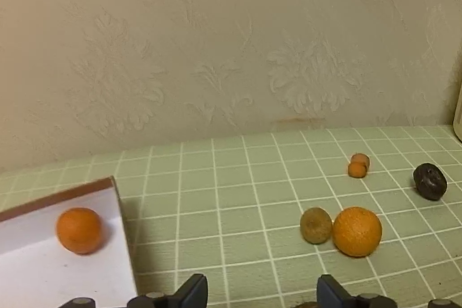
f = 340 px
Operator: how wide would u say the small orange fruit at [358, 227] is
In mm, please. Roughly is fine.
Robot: 39 millimetres
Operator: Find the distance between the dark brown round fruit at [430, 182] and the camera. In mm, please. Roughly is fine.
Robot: 306 millimetres
